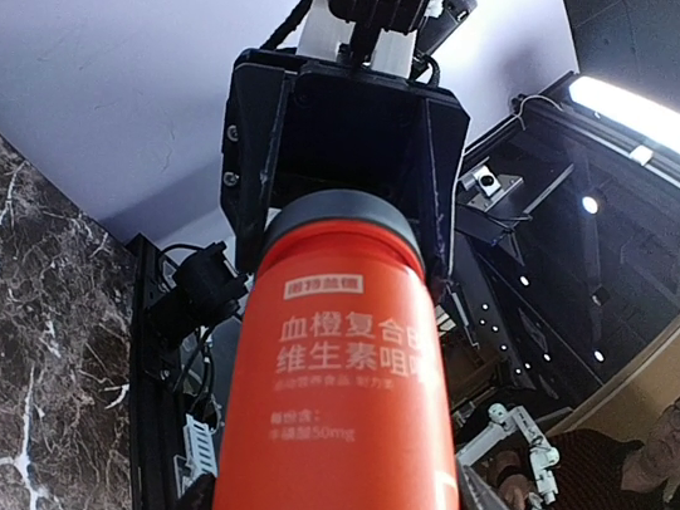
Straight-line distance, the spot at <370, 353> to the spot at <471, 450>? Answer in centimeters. 109.5
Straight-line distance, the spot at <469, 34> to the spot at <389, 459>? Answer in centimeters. 78.8
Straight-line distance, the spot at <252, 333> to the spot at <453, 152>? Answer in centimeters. 10.1
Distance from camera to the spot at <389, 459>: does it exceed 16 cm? No
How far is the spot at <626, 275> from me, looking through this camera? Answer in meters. 3.552
